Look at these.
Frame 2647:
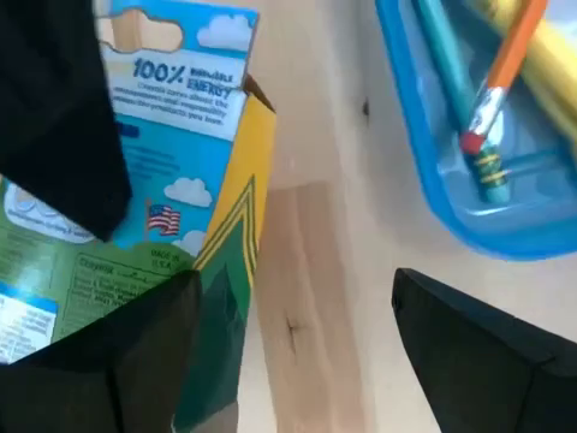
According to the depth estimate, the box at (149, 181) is 92 mm from the camera.
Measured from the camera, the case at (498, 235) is 149 mm away.
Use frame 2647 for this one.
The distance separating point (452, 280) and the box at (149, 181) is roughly 119 mm.
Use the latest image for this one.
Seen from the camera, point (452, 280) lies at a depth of 153 mm.
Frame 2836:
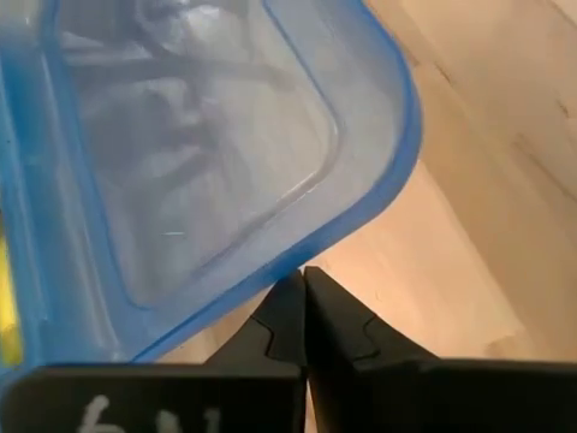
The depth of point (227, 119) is 208 mm.
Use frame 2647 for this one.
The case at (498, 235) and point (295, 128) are 87 mm apart.
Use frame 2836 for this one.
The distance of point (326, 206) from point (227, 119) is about 74 mm.
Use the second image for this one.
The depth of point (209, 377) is 34 mm.
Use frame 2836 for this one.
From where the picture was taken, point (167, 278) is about 173 mm away.
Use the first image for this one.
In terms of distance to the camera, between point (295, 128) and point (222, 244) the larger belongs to point (295, 128).
